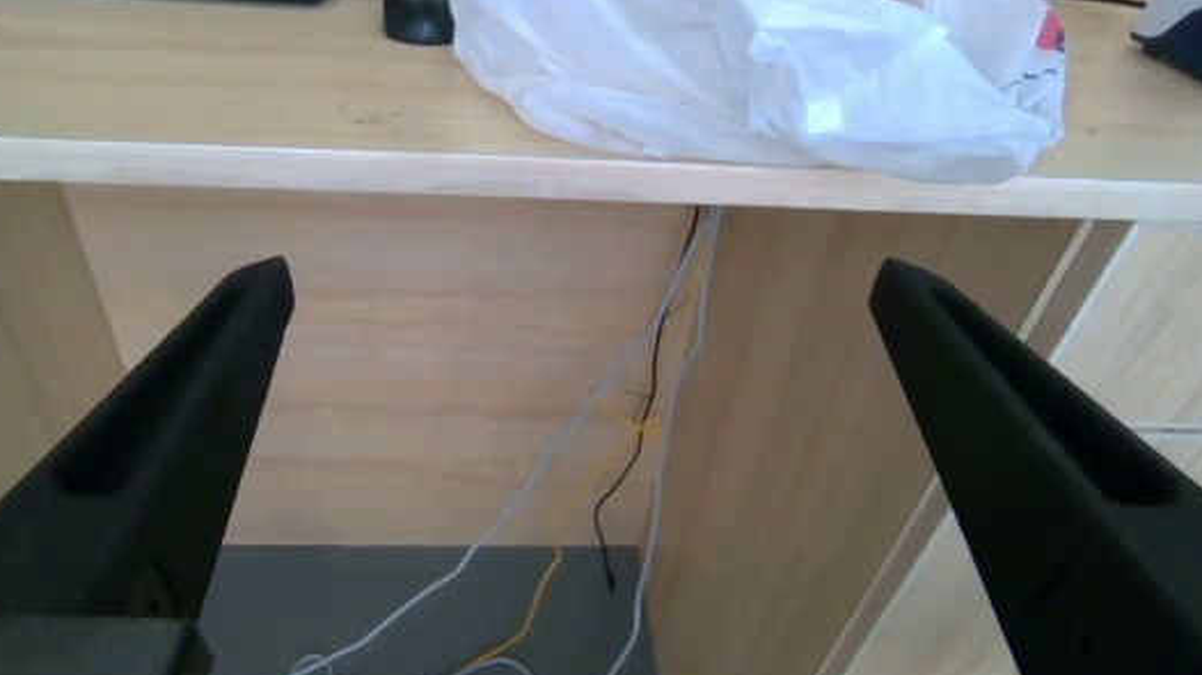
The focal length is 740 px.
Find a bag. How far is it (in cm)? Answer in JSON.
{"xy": [763, 24], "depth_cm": 21.3}
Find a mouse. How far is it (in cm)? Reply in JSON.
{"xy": [413, 1], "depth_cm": 41.4}
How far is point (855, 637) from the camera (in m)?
0.55
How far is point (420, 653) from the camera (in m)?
1.07
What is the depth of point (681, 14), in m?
0.26
